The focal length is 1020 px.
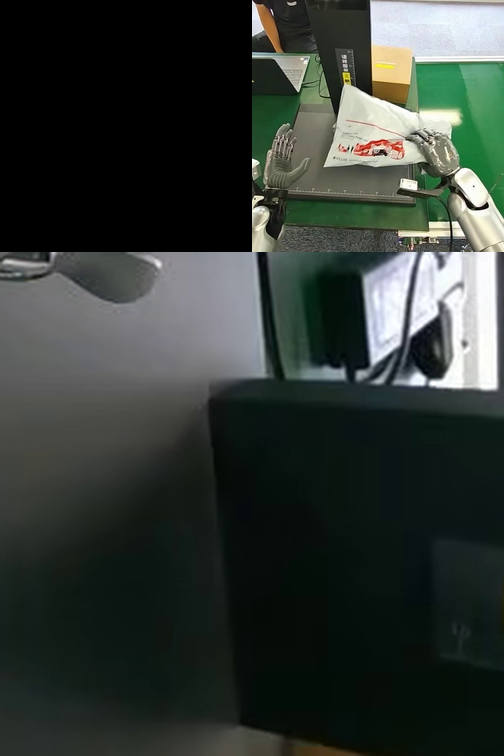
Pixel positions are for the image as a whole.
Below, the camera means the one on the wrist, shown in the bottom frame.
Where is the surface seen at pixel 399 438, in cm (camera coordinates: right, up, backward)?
(5.0, 2.2, -34.0)

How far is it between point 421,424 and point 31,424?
125mm

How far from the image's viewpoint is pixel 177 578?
0.374 metres

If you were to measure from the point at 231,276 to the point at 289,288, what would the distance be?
5.4 centimetres

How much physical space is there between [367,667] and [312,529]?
0.056 metres

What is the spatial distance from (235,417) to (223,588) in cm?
7.1

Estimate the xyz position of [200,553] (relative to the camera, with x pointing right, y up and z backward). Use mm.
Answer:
(-19, -19, -387)

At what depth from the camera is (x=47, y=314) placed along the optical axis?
0.990ft

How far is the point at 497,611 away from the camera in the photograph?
0.340 metres

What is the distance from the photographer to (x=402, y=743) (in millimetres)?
379

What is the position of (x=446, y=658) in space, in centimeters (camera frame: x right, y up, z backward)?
(6.8, -5.4, -35.7)

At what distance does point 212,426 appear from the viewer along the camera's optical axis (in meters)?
0.385

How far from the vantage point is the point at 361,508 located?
355 millimetres

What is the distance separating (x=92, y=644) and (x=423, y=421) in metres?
0.130

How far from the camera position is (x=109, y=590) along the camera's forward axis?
338 millimetres

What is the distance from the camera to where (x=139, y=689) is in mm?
360

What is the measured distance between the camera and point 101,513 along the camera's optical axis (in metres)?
0.331
